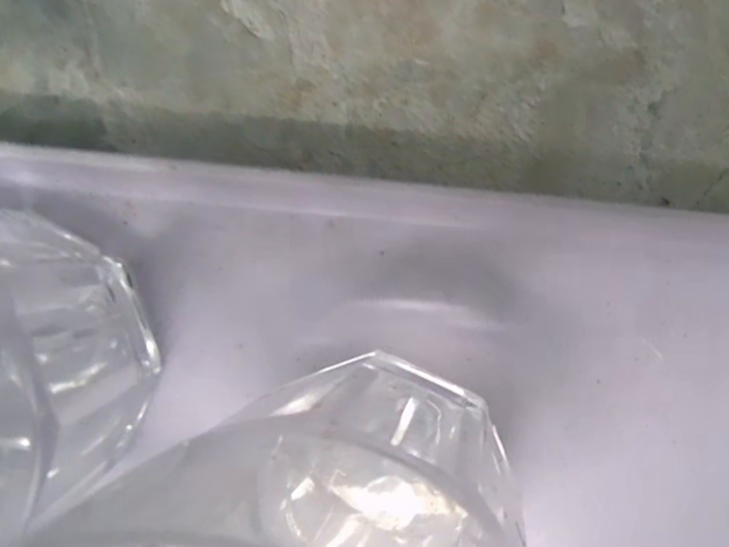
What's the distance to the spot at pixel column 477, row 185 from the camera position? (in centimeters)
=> Somewhere near 17.4 centimeters.
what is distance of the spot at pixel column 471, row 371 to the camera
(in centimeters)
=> 17.5 centimeters or so.
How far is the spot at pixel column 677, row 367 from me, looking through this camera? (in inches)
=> Somewhere near 6.5 inches.
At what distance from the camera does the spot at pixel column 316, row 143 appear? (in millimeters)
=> Roughly 182 millimeters from the viewpoint.
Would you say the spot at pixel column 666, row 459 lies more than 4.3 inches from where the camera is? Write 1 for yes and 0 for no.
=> 1
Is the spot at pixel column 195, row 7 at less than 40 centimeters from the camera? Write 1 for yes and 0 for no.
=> 1
